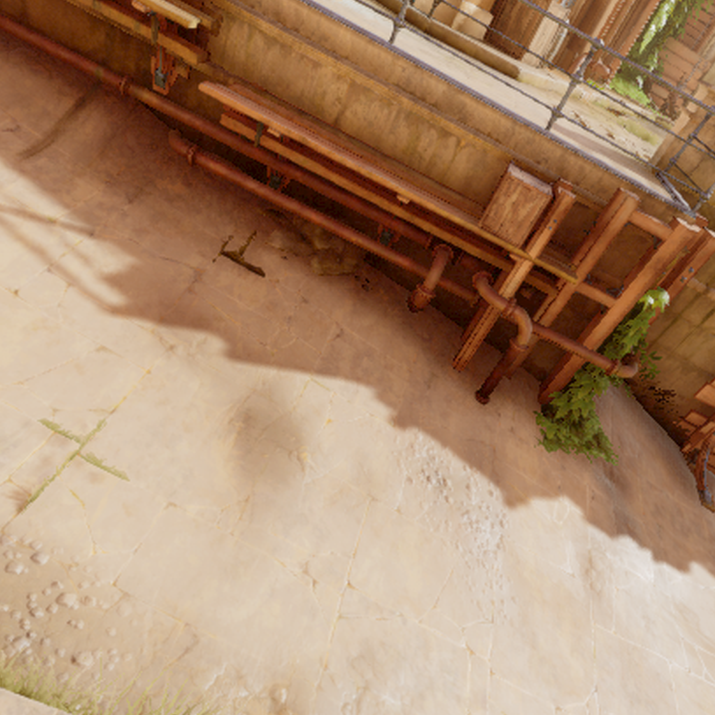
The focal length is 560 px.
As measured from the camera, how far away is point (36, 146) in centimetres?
678

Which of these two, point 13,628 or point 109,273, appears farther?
point 109,273

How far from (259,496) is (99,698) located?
2.28 m

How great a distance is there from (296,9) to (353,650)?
6.71 metres

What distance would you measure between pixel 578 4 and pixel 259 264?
35.4ft

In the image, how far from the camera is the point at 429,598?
17.3 ft

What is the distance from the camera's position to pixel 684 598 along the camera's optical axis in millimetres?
7213

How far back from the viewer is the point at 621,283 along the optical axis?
23.8 ft

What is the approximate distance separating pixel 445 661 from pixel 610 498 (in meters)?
4.20

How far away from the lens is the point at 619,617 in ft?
20.8

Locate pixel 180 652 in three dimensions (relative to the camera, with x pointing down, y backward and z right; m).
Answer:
(2.08, -3.77, -1.24)

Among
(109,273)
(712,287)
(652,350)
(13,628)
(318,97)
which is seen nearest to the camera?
(13,628)

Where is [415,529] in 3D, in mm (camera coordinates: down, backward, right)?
(1850, -5769, 621)

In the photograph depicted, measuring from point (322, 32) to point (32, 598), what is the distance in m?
6.34

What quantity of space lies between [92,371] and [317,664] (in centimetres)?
326

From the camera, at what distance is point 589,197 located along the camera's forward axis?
6912 mm

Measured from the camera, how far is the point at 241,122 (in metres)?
7.12

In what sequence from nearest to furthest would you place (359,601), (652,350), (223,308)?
1. (359,601)
2. (223,308)
3. (652,350)

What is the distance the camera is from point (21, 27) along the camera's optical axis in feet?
24.0

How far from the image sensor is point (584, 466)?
26.0ft

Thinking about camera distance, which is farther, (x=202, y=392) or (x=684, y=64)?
(x=684, y=64)

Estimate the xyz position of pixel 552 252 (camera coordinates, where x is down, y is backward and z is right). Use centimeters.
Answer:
(-127, -715, 245)

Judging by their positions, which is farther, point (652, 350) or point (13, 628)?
point (652, 350)
